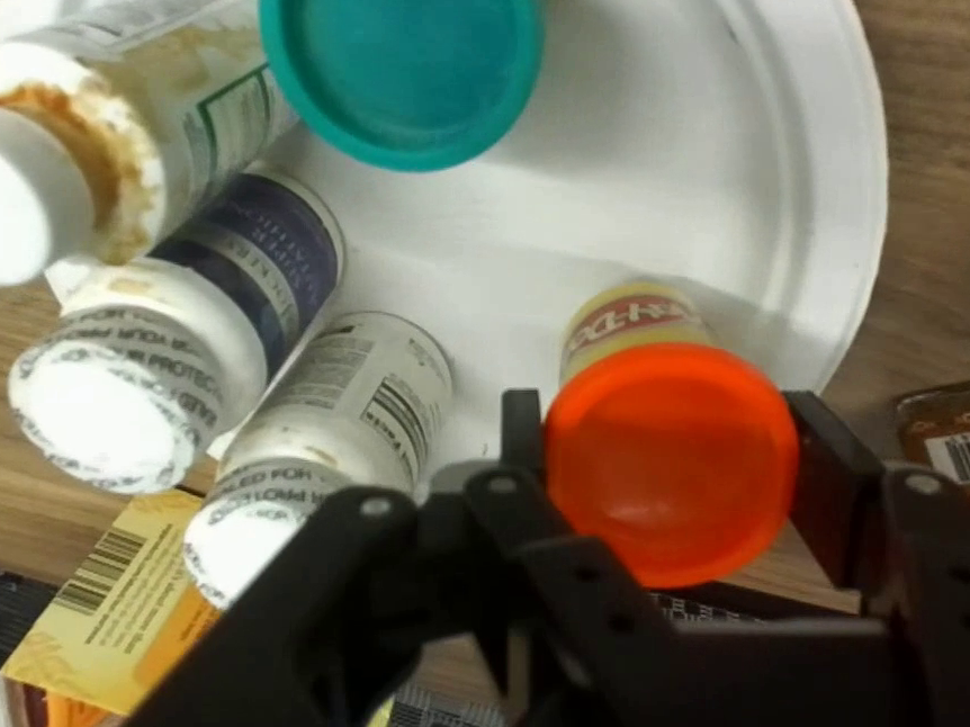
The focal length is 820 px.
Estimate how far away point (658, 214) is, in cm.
21.0
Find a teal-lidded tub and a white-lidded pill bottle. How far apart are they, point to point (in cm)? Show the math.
Teal-lidded tub: at (402, 42), depth ≈ 14.9 cm
White-lidded pill bottle: at (136, 132), depth ≈ 13.9 cm
Offset in the image plane ≈ 4.7 cm
Depth offset = 14.9 − 13.9 = 1.0 cm
Distance = √(offset in the image plane² + depth offset²) = √(4.7² + 1.0²) = 4.8 cm
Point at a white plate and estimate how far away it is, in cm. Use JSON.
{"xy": [688, 141], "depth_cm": 19.8}
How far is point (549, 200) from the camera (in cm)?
21.4
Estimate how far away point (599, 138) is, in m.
0.203
